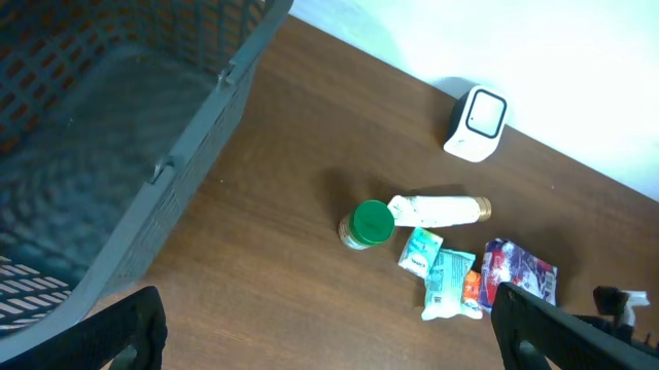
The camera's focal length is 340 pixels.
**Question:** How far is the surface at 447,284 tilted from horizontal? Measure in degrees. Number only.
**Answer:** 14

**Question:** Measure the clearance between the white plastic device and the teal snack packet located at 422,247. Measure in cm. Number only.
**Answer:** 18.1

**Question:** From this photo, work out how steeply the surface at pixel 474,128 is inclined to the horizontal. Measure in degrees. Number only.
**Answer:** 14

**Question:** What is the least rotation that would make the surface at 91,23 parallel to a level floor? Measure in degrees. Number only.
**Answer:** 85

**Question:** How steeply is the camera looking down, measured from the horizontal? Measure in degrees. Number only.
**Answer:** 66

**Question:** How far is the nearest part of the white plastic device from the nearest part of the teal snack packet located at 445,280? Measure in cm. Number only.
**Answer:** 19.3

